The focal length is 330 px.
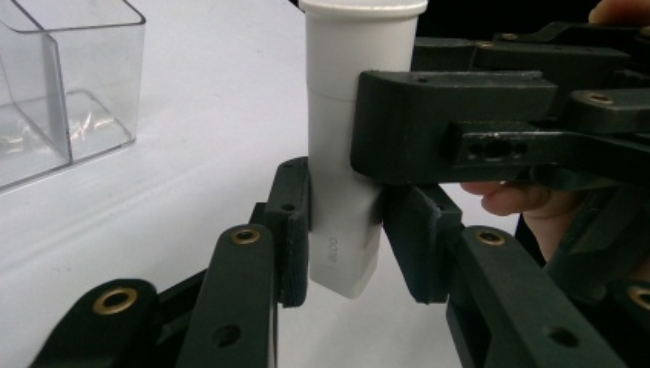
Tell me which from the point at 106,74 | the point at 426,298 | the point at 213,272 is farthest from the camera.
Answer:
the point at 106,74

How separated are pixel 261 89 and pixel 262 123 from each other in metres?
0.050

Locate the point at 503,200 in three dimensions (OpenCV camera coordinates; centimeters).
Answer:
(7.1, 0.6, 13.2)

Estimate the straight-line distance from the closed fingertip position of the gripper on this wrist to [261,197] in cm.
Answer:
14.0

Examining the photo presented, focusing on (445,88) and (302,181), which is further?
(302,181)

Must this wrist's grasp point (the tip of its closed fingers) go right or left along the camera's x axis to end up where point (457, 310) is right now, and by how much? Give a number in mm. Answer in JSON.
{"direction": "right", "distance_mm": 20}

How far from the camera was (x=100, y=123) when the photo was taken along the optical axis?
0.612 feet

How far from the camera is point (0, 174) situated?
164 millimetres

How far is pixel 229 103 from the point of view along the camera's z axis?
290 mm

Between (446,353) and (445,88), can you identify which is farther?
(446,353)

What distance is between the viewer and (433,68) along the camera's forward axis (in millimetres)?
101

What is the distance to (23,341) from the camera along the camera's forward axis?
139 mm

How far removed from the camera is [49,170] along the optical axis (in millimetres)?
184

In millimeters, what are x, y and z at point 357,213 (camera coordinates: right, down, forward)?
(9, 8, 94)

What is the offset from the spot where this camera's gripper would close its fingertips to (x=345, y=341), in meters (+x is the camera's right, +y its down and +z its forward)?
(0.003, 0.087, 0.085)

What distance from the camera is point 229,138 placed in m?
0.263

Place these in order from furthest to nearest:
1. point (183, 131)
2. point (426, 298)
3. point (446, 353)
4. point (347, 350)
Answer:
1. point (183, 131)
2. point (446, 353)
3. point (347, 350)
4. point (426, 298)

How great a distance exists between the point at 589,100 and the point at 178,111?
25.7 centimetres

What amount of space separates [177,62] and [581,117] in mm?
306

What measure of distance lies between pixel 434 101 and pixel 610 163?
0.126ft

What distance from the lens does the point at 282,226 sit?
0.076 m

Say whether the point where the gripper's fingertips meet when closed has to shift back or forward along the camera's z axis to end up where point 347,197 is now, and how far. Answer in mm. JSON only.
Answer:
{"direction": "back", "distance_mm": 23}

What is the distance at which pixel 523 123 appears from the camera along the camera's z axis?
7.1 centimetres

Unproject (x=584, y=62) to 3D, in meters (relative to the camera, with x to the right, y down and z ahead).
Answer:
(0.081, -0.038, 0.103)

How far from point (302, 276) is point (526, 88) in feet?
0.209

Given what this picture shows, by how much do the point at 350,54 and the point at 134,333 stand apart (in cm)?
6.4

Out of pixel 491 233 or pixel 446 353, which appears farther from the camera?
pixel 446 353
